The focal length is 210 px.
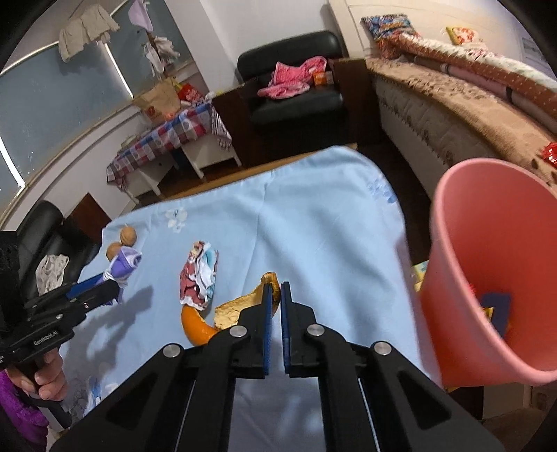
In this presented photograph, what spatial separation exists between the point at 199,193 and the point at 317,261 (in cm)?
22.7

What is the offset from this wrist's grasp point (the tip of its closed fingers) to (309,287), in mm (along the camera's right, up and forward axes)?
(24, -4, 36)

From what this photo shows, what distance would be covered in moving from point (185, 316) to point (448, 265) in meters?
0.197

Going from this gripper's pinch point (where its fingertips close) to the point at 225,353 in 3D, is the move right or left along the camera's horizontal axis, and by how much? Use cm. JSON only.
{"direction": "left", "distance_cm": 1.9}

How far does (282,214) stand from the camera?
0.746 feet

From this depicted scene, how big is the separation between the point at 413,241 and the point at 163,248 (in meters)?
0.779

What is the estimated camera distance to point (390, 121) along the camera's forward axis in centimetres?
86.3

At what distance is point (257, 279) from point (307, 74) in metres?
1.453

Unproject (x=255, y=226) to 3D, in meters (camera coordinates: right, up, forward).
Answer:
(-0.023, 0.010, 0.232)

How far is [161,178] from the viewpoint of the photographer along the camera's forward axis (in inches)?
69.42

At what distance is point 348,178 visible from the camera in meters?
0.222

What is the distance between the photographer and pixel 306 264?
0.180 m

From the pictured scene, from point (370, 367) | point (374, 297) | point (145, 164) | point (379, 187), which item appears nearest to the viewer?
point (370, 367)

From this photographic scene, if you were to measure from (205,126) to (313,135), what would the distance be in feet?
2.253

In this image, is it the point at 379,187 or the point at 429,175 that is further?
the point at 429,175

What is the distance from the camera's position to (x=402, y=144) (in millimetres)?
790

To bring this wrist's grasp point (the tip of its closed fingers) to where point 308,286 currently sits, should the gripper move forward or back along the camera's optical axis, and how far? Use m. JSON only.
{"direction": "forward", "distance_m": 0.037}

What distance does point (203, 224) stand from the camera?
0.886ft

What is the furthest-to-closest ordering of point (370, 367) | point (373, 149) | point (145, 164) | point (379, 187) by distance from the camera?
point (145, 164)
point (373, 149)
point (379, 187)
point (370, 367)

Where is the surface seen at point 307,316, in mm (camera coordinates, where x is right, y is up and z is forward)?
(14, -36, 92)

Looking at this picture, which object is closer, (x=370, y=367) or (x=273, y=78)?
(x=370, y=367)

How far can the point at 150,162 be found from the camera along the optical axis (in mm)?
1614

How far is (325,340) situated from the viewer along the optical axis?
74 mm

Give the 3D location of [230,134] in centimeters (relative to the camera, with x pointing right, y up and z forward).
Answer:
(-29.0, 63.5, 120.9)

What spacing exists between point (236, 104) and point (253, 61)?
1.988ft

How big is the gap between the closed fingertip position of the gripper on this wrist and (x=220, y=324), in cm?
4.8

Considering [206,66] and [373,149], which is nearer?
[373,149]
